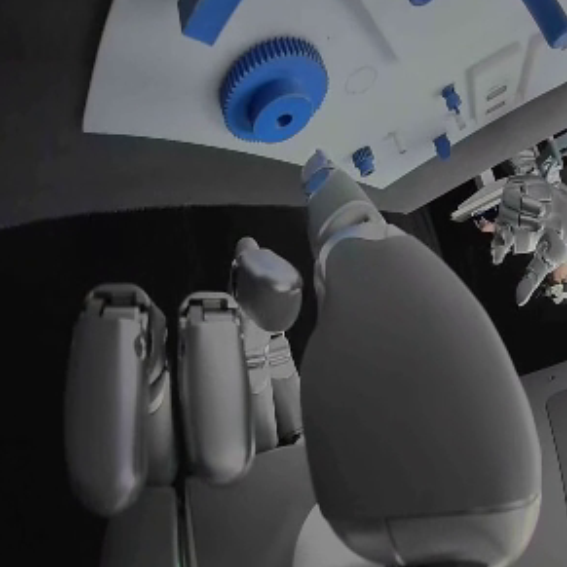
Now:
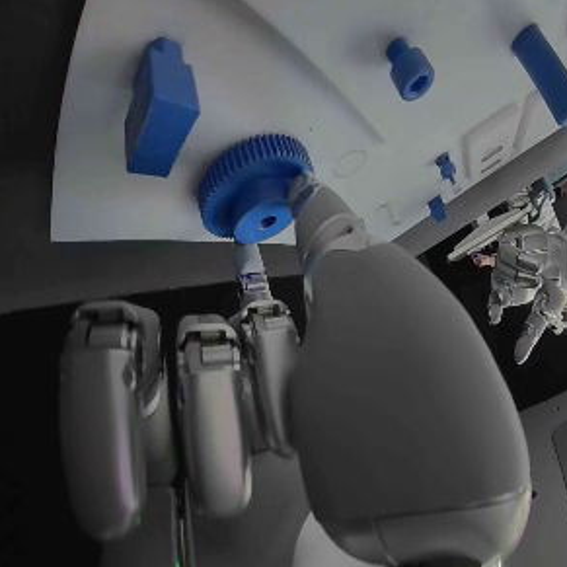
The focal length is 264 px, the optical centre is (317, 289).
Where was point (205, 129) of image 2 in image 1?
[239, 20]
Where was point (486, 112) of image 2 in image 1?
[489, 45]
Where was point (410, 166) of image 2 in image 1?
[417, 94]
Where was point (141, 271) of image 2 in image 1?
[159, 180]
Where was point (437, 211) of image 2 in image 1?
[443, 149]
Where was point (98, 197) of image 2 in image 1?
[131, 86]
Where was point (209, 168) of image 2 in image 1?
[234, 64]
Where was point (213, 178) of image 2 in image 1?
[235, 74]
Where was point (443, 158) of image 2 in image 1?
[449, 90]
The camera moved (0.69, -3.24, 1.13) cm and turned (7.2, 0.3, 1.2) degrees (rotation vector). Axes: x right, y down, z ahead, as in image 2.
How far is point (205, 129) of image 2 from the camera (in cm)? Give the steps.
Match in image 1: (239, 20)
Lens distortion: too large to triangulate
Depth ≈ 9.7 cm
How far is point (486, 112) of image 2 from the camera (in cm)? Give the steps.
Match in image 1: (489, 45)
Lens distortion: too large to triangulate
Depth ≈ 15.5 cm
